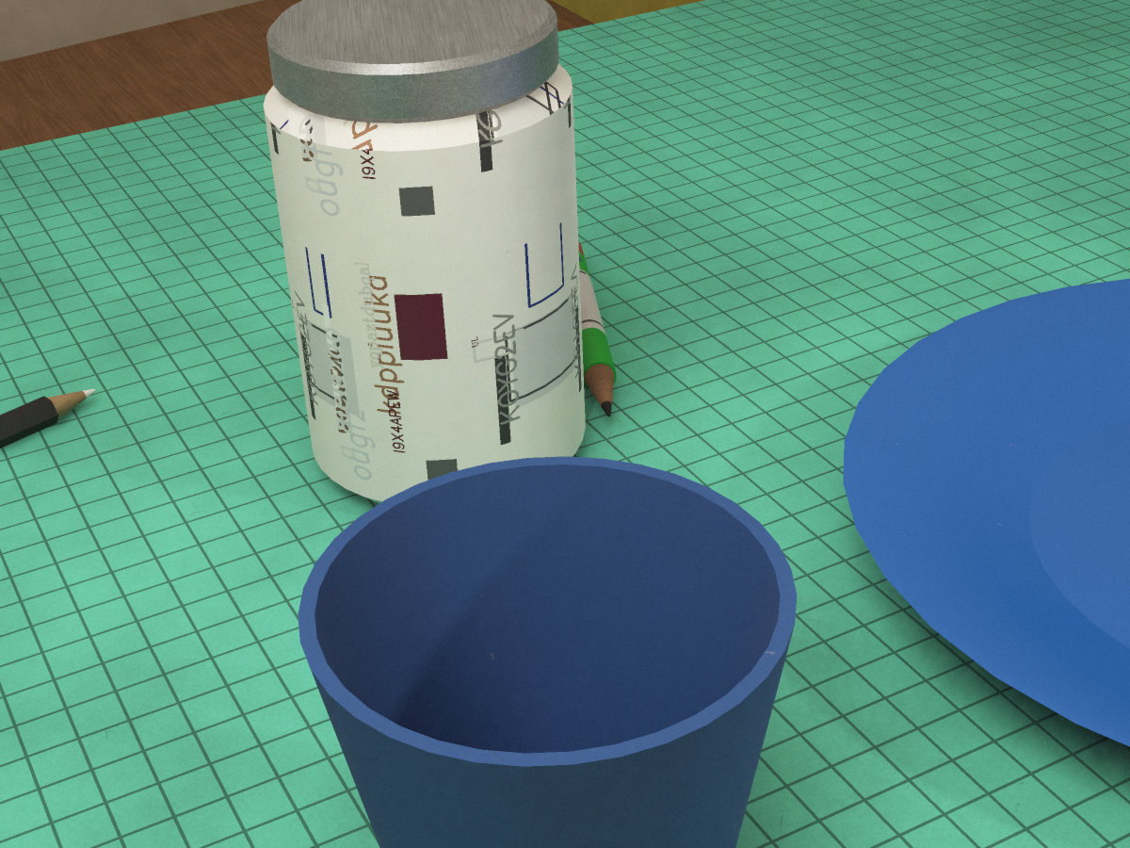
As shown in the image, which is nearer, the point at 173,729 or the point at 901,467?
the point at 173,729

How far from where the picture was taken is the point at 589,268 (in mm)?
589

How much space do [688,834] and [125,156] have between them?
494 millimetres

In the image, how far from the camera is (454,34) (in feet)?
1.346

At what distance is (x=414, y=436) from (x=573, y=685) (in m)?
0.112

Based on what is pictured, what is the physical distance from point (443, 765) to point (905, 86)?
53.5cm

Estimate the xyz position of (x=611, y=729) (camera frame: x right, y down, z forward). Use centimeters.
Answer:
(1.0, 6.6, 35.5)

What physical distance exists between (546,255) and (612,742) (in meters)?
0.137

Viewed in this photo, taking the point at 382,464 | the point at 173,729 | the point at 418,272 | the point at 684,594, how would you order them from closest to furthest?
1. the point at 684,594
2. the point at 173,729
3. the point at 418,272
4. the point at 382,464

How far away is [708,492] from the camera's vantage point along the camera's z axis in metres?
0.324

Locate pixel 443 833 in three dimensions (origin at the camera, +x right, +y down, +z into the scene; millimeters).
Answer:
(-21, 69, 280)

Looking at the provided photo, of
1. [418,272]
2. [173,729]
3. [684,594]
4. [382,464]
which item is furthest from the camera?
[382,464]

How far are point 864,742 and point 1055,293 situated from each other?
19.4cm

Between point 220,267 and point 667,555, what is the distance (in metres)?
0.317

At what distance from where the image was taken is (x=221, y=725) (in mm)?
392

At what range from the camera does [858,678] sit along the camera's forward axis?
397 mm

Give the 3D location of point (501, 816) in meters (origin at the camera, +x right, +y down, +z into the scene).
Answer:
(-0.010, 0.064, 0.271)

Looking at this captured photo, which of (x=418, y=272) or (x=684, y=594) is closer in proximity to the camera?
(x=684, y=594)

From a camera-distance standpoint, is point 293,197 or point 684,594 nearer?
point 684,594

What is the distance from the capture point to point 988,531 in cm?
43.2

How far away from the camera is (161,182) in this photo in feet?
2.200

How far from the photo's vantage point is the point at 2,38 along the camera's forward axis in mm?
2967

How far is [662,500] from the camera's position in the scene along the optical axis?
330 millimetres
